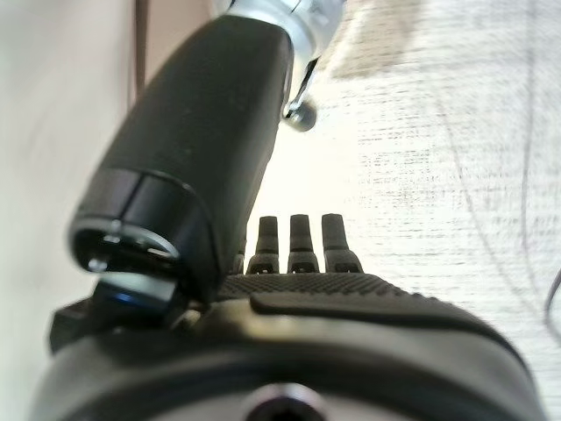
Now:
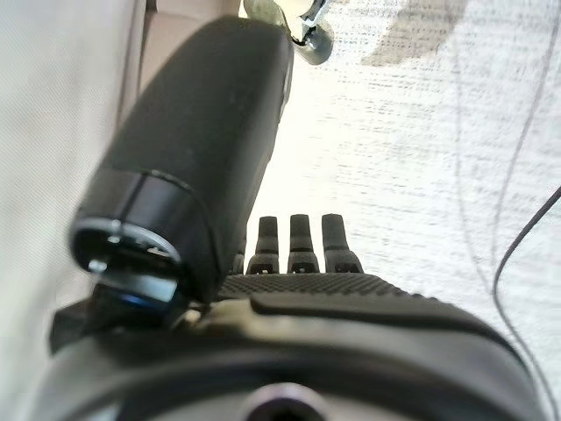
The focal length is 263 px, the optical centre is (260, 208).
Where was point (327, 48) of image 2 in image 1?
[312, 117]
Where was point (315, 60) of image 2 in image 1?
[303, 128]
